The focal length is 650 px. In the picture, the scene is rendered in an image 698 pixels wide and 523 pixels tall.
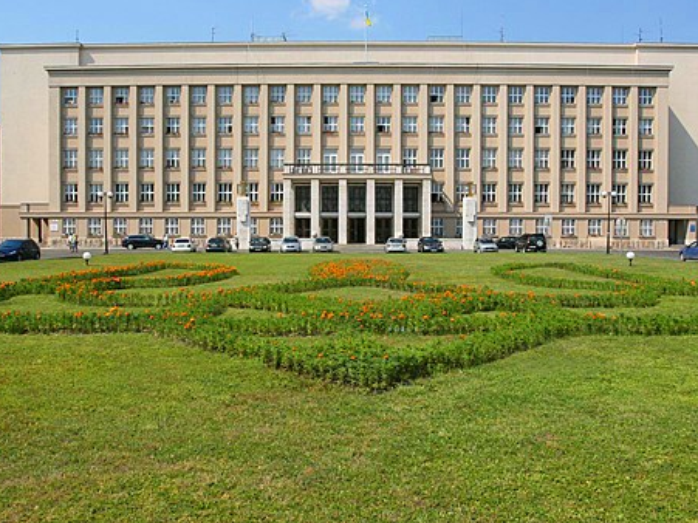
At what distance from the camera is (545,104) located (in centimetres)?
6087

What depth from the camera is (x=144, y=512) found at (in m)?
4.07

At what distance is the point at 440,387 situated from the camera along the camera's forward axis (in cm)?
697

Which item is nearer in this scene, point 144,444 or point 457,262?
point 144,444

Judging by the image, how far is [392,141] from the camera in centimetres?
6083

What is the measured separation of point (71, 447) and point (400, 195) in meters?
52.7

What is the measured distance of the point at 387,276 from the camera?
19240mm

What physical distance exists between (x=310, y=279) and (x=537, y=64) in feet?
162

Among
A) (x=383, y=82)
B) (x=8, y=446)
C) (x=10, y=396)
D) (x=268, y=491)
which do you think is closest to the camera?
(x=268, y=491)

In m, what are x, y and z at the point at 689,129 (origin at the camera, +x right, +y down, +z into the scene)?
(34.08, -13.26, 64.75)

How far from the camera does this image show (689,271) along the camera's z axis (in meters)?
24.5

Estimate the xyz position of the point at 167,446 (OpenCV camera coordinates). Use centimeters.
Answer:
(-143, 146, 515)

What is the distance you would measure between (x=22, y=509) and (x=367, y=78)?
59.4 m

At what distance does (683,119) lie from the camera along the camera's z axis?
212ft

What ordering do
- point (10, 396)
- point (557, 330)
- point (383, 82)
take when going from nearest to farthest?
1. point (10, 396)
2. point (557, 330)
3. point (383, 82)

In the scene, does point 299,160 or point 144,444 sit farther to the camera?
point 299,160

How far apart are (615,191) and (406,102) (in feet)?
70.4

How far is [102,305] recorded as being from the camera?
45.5 feet

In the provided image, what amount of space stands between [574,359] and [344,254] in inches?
1235

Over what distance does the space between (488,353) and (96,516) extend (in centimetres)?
555

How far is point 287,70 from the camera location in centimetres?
6050

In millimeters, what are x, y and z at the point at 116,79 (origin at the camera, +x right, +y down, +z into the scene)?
(-21814, -17096, 60356)

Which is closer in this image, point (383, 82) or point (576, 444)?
point (576, 444)
